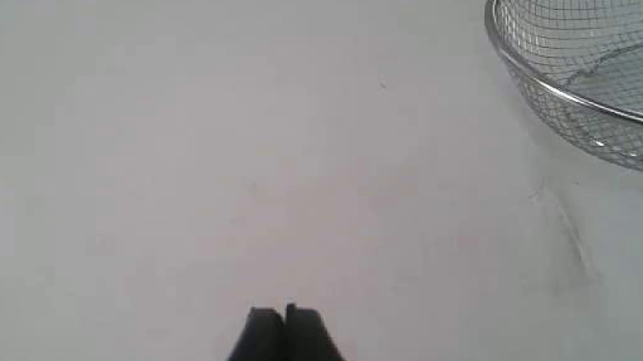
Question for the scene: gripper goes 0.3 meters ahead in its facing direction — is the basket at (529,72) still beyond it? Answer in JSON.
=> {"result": false}
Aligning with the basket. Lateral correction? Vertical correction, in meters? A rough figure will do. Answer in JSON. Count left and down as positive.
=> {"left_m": -0.12, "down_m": -0.02}
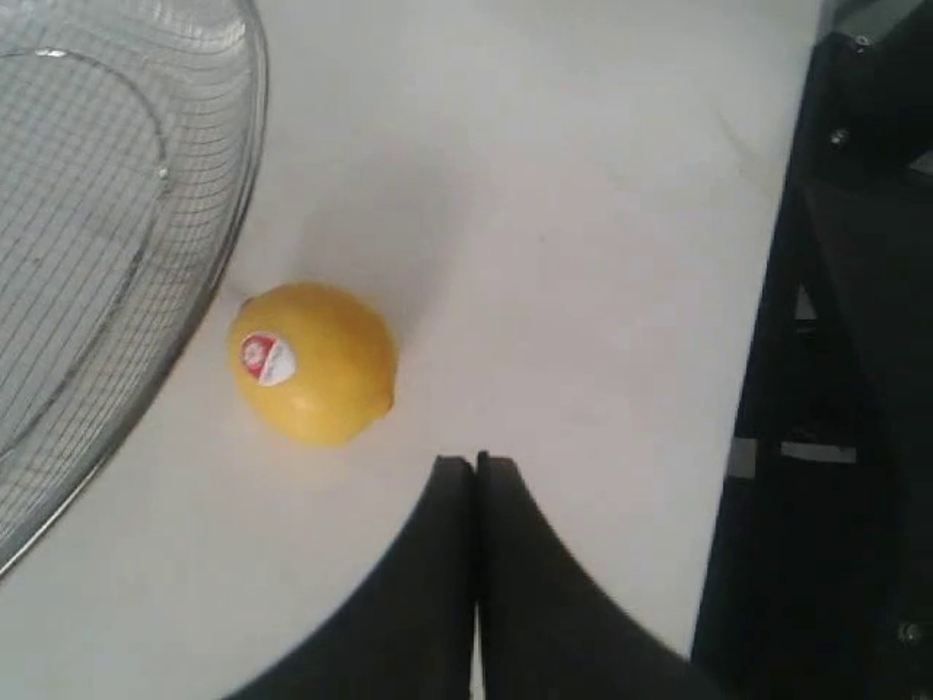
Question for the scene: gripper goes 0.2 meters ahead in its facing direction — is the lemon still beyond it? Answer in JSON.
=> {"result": false}
